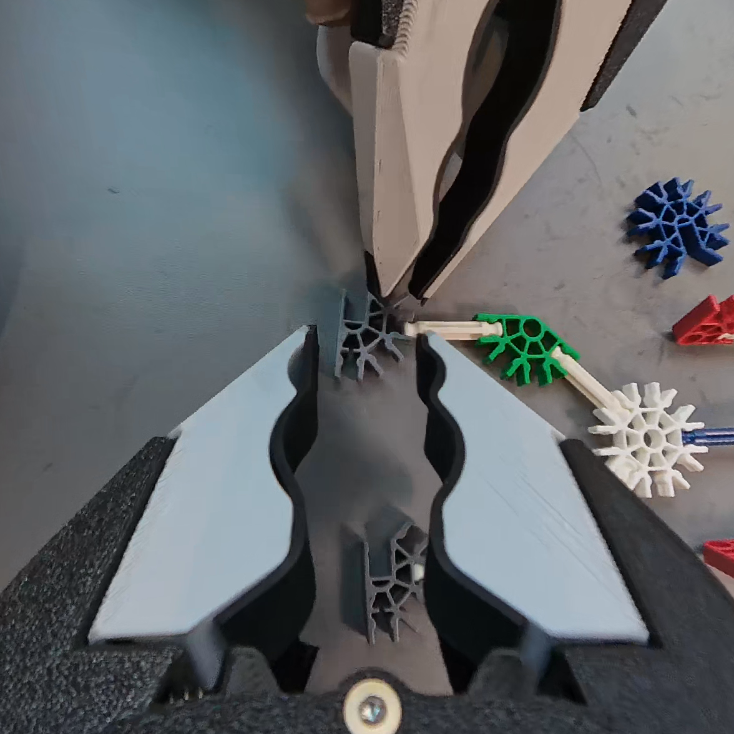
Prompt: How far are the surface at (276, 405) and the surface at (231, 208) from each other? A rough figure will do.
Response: 9 centimeters

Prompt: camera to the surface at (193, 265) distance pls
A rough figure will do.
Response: 16 centimeters

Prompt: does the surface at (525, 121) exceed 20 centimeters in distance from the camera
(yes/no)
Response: no

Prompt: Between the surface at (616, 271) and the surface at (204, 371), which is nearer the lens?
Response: the surface at (204, 371)

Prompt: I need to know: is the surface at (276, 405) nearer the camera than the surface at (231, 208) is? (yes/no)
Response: yes

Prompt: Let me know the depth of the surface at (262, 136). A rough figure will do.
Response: 17 centimeters

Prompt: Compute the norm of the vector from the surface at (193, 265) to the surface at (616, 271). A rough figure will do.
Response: 15 centimeters

